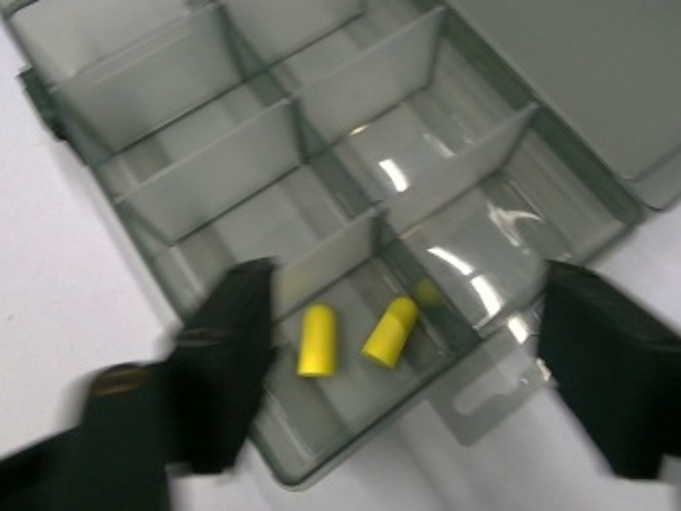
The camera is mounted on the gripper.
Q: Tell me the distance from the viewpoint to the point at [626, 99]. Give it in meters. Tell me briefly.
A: The point at [626, 99] is at a depth of 0.188 m.
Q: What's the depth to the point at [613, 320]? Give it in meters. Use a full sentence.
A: Along the camera's viewing axis, the point at [613, 320] is 0.070 m out.
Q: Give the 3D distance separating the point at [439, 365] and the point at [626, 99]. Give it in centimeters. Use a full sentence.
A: A straight line from the point at [439, 365] to the point at [626, 99] would be 13.8 cm long.
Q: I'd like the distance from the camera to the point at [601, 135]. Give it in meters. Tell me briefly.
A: The depth of the point at [601, 135] is 0.184 m.
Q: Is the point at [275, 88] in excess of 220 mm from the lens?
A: no
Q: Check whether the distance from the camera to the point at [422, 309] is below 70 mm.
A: no
